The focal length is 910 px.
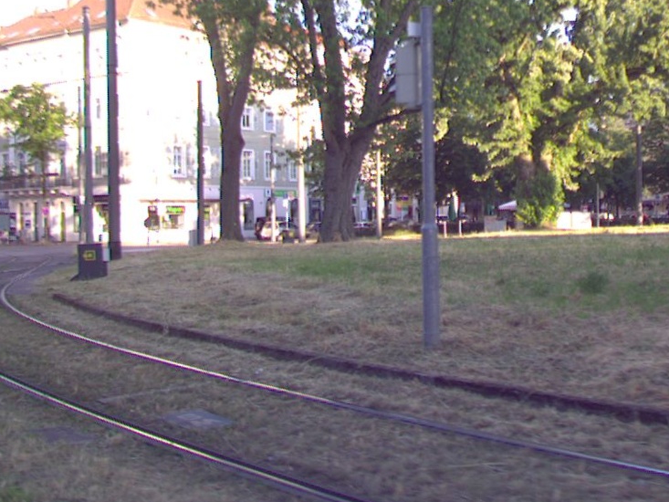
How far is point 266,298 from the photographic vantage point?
13.7 meters

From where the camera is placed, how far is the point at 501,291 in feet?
41.5

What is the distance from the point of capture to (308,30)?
25.6m

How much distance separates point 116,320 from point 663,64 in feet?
130

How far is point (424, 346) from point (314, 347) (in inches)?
57.5

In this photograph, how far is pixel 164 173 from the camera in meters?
76.6

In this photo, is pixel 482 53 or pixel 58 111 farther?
pixel 58 111

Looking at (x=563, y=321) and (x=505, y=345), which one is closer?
(x=505, y=345)

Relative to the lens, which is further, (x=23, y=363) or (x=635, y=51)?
(x=635, y=51)

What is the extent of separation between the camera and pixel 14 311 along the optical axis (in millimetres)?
17171

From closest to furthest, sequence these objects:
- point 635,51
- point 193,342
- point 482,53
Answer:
1. point 193,342
2. point 482,53
3. point 635,51

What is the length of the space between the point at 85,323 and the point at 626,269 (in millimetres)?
8542

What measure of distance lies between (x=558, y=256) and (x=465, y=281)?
153 inches

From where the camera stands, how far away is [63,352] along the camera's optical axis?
10995mm

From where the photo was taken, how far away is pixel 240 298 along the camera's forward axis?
14.0 metres

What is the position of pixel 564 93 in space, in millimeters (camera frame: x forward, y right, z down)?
(50180, 13043, -8667)

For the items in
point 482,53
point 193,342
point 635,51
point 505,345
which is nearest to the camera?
point 505,345

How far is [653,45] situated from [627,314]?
132 ft

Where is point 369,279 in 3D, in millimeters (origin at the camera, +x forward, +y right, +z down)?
(15866, 638, 479)

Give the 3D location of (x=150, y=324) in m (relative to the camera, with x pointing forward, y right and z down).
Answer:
(12.55, -2.37, 0.93)

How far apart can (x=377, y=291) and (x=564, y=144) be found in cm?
4143

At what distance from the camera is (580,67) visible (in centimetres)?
5132

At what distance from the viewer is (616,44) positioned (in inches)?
2148
